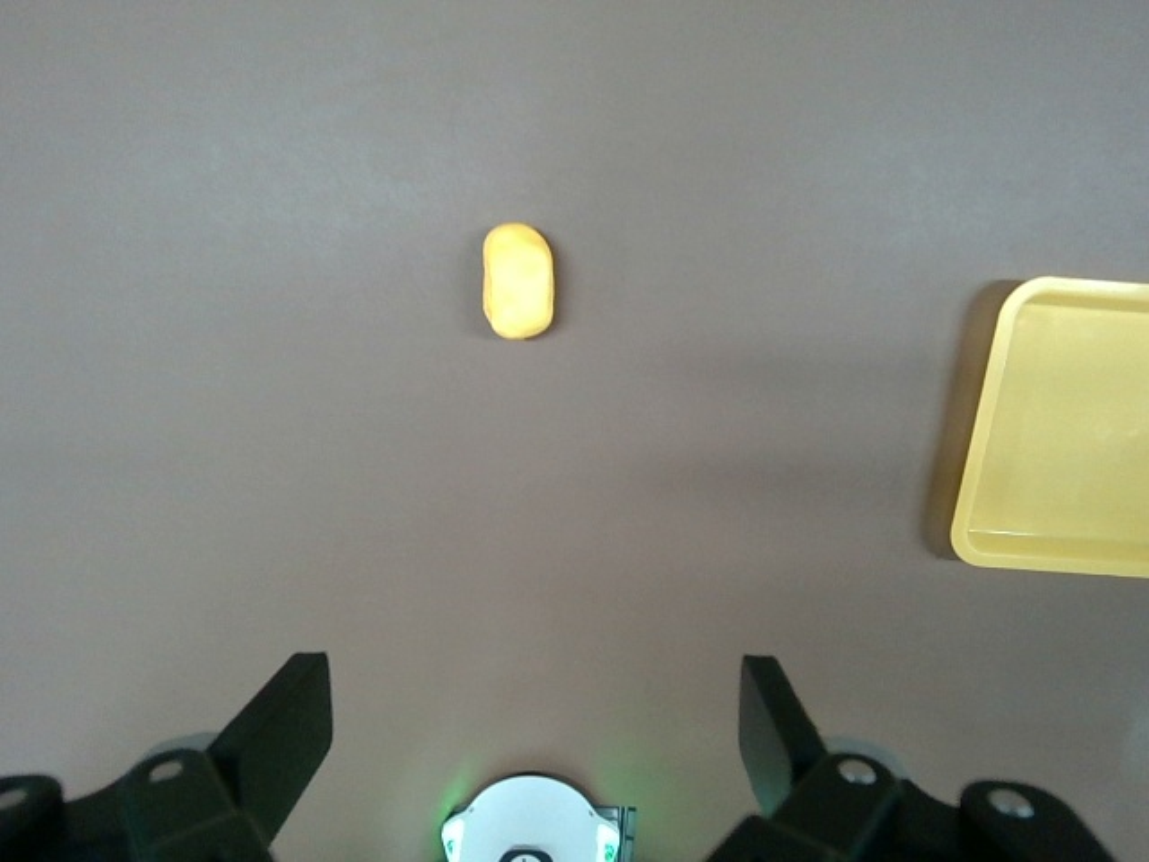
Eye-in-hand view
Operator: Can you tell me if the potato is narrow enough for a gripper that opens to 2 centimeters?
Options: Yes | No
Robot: No
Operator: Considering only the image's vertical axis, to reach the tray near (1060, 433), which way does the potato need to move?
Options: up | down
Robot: down
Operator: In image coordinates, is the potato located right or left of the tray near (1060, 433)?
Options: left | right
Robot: left
